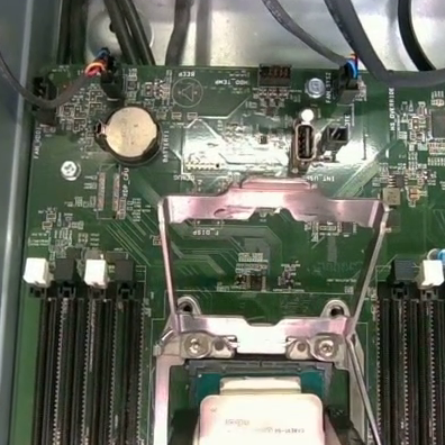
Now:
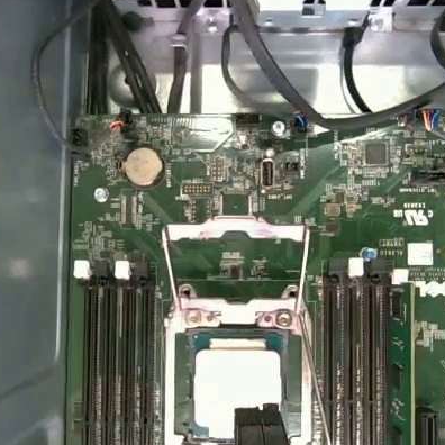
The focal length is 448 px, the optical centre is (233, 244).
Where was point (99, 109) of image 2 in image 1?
[74, 61]
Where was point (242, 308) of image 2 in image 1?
[267, 331]
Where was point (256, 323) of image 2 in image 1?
[287, 352]
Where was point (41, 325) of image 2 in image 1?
out of view
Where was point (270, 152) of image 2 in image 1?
[307, 113]
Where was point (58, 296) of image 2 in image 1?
[2, 311]
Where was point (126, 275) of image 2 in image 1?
[101, 281]
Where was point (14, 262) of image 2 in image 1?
out of view
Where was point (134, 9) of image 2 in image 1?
out of view
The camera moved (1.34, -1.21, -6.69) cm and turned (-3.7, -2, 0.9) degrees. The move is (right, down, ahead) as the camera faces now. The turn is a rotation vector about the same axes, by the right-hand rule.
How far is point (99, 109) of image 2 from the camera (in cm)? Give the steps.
Same point in image 1: (74, 61)
Lens distortion: small
With the camera's turn undone = (74, 61) rotated by (3.7, 2, -0.9) degrees = (84, 31)
Shift in y = 31 − 109 = -78 px
Pixels from centre = 31 − 244 = -213 px
Depth = (focal length × move down − pixels from centre × move ahead) / shift = (448 × (-1.21) − (-213) × (-6.69)) / (-78) = (-542.08 − 1424.97) / (-78) = -1967.05 / (-78) = 25.2 cm
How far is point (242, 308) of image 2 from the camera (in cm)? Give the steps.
Same point in image 1: (267, 331)
Lens distortion: small
With the camera's turn undone = (267, 331) rotated by (3.7, 2, -0.9) degrees = (283, 301)
Shift in x = 283 − 242 = 41 px
Pixels from centre = 283 − 233 = 50 px
Depth = (focal length × move right − pixels from centre × move ahead) / shift = (448 × 1.34 − 50 × (-6.69)) / 41 = (600.32 − (-334.5)) / 41 = 934.82 / 41 = 22.8 cm
